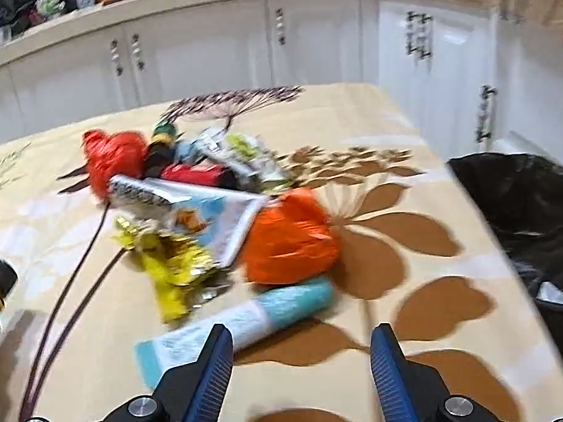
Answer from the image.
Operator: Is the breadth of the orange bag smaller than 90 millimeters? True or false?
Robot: true
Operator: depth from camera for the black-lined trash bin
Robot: approx. 400 millimeters
